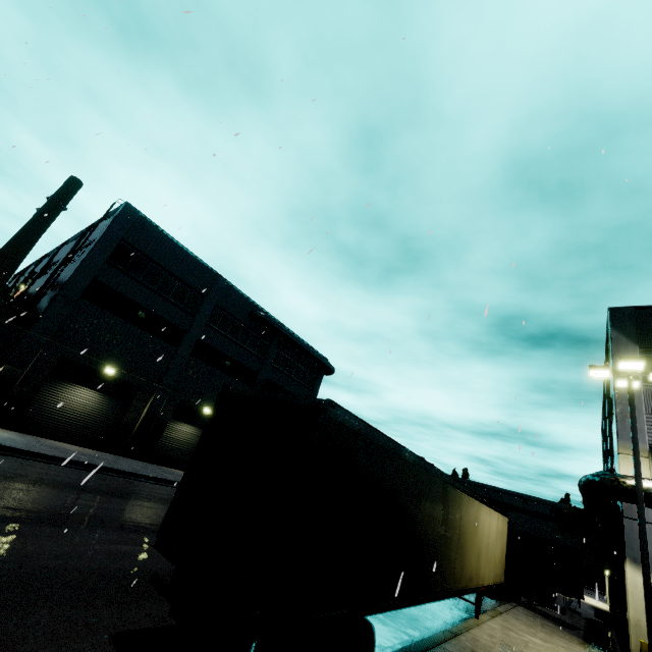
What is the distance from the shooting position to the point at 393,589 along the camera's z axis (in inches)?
248

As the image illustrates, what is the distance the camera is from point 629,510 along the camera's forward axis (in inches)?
520

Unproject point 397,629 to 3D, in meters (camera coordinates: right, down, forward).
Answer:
(1.97, 8.31, 8.94)

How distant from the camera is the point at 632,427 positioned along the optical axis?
466 inches

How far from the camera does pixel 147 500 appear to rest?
44.5 ft

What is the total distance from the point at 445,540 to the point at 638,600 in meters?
10.0

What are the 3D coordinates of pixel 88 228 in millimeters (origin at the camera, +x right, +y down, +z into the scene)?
(-19679, -8048, 26969)

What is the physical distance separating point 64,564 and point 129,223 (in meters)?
21.1

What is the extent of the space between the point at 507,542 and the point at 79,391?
2667 centimetres

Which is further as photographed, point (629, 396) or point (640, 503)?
point (629, 396)

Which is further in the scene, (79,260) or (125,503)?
(79,260)

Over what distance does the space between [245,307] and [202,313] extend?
4420mm

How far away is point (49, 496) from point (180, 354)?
1510 centimetres

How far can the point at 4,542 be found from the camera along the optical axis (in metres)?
6.54

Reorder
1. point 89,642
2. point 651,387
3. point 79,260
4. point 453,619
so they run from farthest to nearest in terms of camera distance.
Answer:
point 79,260 > point 651,387 > point 453,619 > point 89,642

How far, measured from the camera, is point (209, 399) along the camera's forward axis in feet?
87.4

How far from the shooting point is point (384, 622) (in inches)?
356

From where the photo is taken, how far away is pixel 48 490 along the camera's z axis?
10609 mm

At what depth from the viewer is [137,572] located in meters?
7.18

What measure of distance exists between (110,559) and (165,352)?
18316 millimetres

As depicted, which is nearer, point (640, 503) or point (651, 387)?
point (640, 503)

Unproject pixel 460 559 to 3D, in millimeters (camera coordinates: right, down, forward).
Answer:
(3943, 6830, 9523)

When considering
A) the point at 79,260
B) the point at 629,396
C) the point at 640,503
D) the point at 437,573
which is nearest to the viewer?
the point at 437,573
